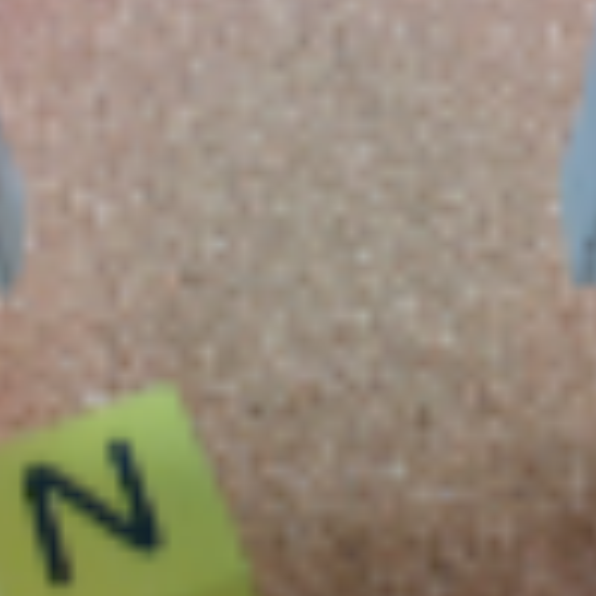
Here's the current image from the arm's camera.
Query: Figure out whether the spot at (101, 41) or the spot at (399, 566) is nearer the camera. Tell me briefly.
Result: It looks like the spot at (399, 566) is nearer.
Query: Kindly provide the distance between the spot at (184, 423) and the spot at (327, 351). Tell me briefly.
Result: Roughly 58 mm.
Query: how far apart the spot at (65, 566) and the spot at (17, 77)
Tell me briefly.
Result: They're about 151 mm apart.
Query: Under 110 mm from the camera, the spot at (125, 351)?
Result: no
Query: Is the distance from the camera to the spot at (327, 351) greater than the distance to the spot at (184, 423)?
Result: yes
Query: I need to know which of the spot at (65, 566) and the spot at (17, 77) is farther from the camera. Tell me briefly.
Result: The spot at (17, 77) is further away.
